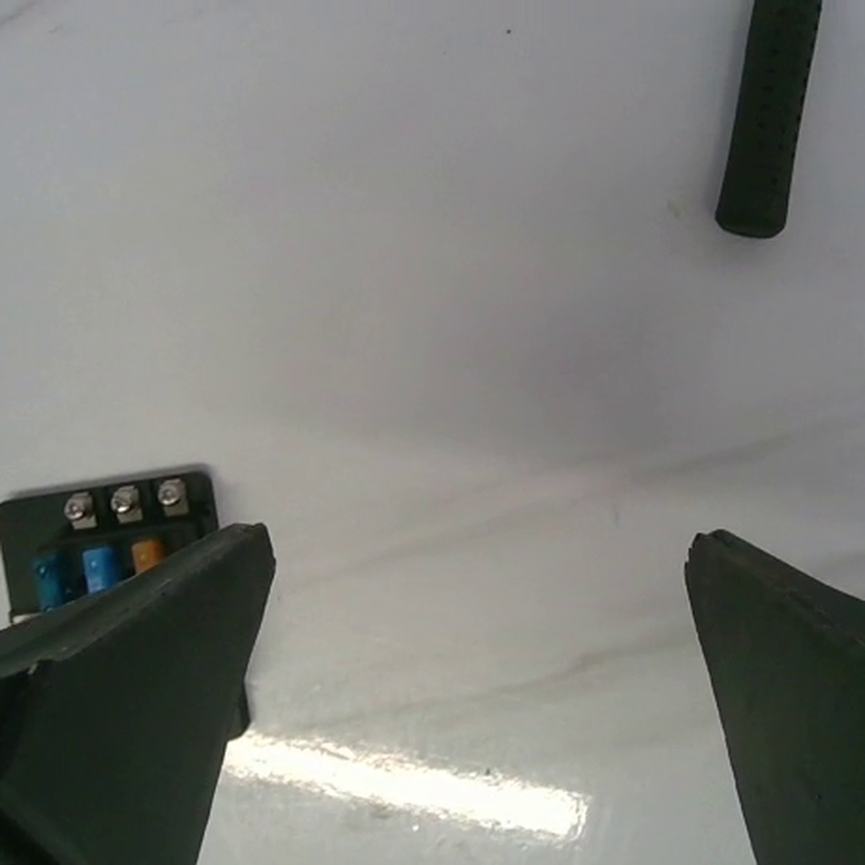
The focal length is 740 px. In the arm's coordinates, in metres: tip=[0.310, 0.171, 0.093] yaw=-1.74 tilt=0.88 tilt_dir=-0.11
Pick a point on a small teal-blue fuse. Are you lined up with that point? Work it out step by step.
Small teal-blue fuse: pixel (102, 563)
Going straight down, the gripper lands at: (493, 514)
Gap right in the image ≈ -0.110 m
Gap up in the image ≈ -0.014 m
Image right, in the arm's axes = (cos(yaw), sin(yaw)) = (cos(-1.74), sin(-1.74)) = (-0.168, -0.986)
Image up, in the arm's axes = (-sin(yaw), cos(yaw)) = (0.986, -0.168)
Move = gap right × image right + gap up × image up = -0.110 × (-0.168, -0.986) + (-0.014) × (0.986, -0.168) = (0.005, 0.111) m
Goal = tip + move = (0.310, 0.171) + (0.005, 0.111) = (0.315, 0.282) m
Length of the move = √(0.005² + 0.111²) = 0.111 m
Lined up (within 0.02 m)? 0.111 ≥ 0.02, so no
